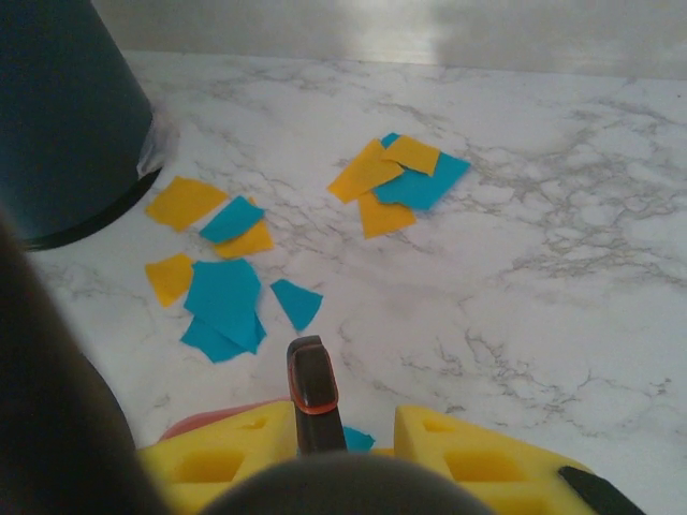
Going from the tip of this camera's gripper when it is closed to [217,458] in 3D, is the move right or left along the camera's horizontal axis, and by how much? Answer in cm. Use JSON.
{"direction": "left", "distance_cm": 2.2}

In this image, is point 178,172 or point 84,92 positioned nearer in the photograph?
point 84,92

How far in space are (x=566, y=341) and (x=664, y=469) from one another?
99mm

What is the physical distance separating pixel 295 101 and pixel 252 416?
46.2 cm

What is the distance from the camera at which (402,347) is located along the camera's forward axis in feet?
1.10

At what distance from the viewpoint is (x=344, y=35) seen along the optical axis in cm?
49.1

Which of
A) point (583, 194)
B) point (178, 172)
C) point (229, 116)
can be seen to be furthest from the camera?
point (229, 116)

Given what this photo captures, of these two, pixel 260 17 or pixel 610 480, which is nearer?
pixel 610 480

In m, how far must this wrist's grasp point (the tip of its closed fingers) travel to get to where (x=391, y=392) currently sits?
0.24

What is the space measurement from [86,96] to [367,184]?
257 mm

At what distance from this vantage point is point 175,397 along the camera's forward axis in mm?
331

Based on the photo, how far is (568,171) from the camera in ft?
1.34

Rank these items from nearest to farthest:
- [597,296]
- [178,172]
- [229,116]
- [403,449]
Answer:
[403,449] < [597,296] < [178,172] < [229,116]

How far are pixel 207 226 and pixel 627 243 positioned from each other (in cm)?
38.2

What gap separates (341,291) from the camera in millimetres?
365

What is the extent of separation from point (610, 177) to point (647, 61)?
0.16 meters

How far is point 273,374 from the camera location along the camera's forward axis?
0.33 metres

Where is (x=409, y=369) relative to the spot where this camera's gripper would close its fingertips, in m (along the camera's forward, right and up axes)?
(0.234, 0.051, -0.048)

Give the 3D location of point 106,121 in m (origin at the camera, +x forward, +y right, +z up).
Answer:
(0.378, -0.213, 0.126)

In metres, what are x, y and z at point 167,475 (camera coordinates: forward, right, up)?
(0.062, -0.026, -0.032)

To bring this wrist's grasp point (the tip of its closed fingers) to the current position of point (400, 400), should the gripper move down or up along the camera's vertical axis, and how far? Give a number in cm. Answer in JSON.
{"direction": "down", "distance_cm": 6.9}

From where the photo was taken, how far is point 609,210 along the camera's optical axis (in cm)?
38.3

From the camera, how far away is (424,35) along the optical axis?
18.55 inches

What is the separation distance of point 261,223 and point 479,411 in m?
0.25

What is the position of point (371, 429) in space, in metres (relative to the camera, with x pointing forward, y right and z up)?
(0.308, 0.021, -0.123)

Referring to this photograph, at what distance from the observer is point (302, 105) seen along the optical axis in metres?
0.48

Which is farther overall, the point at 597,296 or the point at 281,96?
the point at 281,96
